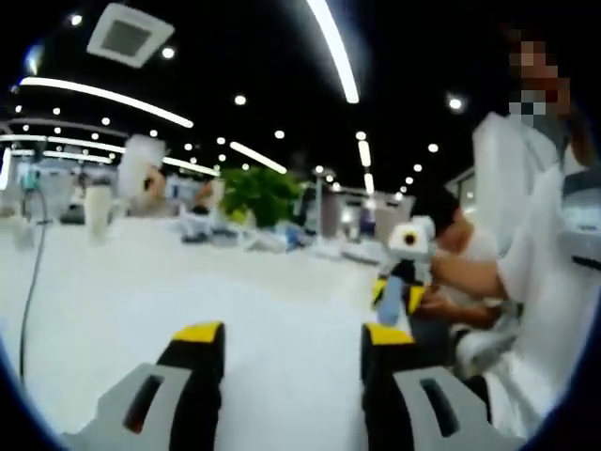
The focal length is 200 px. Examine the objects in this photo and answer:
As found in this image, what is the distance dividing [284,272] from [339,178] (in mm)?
5537

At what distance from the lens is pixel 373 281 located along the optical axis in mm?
424

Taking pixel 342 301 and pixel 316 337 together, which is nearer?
pixel 316 337

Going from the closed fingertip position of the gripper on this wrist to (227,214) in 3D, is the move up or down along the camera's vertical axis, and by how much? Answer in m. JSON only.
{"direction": "up", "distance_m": 0.117}

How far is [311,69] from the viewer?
209.1cm

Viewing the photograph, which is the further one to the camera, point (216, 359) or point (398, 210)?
point (398, 210)

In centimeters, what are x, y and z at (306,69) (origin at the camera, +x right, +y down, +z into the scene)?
(10.7, -229.5, 210.1)

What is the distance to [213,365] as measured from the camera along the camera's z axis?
0.065 meters

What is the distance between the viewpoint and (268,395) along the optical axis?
0.335ft

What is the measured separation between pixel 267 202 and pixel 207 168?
5.449 meters

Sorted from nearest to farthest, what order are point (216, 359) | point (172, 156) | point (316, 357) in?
point (216, 359) → point (316, 357) → point (172, 156)

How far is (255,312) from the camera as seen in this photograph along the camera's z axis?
22.3cm

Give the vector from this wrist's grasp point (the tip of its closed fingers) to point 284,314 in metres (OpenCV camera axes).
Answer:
(-0.016, 0.048, 0.106)

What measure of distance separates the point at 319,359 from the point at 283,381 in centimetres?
4.5

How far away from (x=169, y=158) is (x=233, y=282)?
6164 millimetres

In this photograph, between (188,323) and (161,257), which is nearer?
(188,323)

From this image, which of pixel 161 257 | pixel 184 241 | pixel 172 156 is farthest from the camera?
pixel 172 156

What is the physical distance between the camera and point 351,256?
0.647 meters

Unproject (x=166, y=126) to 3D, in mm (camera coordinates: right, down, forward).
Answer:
(-3441, -2779, 3808)

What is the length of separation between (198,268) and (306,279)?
20.7cm

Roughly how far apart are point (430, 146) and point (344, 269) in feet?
12.907

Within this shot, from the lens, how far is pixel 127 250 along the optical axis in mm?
318

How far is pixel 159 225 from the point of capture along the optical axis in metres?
0.724

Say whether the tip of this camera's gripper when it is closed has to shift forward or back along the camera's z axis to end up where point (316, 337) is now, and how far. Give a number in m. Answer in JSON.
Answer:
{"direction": "forward", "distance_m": 0.063}

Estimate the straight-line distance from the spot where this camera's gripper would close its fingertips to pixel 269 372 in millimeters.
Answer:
60

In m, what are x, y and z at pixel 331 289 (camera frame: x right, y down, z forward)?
(0.058, 0.100, 0.343)

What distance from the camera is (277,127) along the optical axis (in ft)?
13.118
